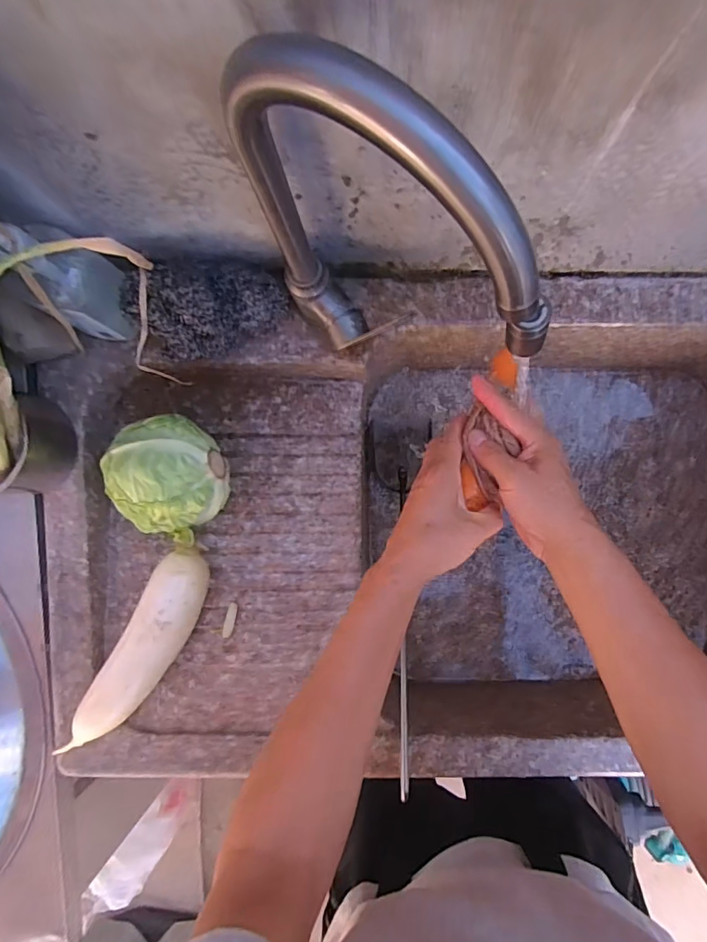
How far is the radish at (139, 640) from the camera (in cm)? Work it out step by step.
Opposite edges: (192, 546), (80, 747)
True span ≈ 24.6 cm
Apparent span = √((192 - 80)² + (747 - 546)²) = 230 px
Focal length ≈ 500 px
Depth = focal length × true span / apparent span = 500 × 24.6 / 230 = 53.5 cm
